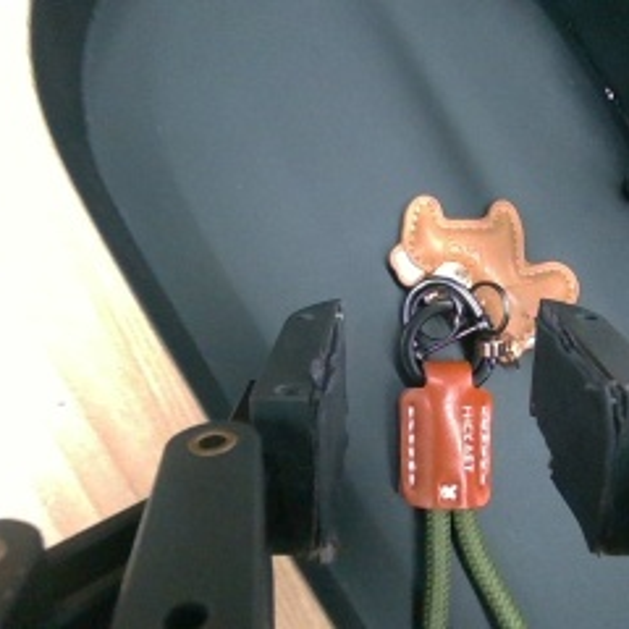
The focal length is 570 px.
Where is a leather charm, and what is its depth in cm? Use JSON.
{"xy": [444, 407], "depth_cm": 15.6}
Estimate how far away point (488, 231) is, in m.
0.17
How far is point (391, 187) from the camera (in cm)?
17.4
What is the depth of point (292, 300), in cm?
16.7
